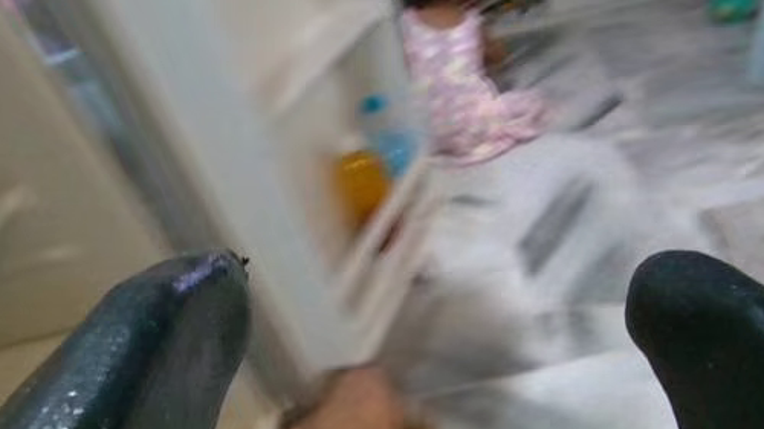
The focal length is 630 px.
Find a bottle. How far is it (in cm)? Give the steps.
Position in the image: (391, 141)
Endpoints: (365, 97), (408, 167)
Span in the image = √((408 - 365)² + (167 - 97)²) = 82 px
Physical span ≈ 11.8 cm
Depth = focal length × physical span / span in the image = 630 × 11.8 / 82 = 90.7 cm
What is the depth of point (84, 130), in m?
0.557
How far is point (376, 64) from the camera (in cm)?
87.1
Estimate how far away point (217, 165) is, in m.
0.597
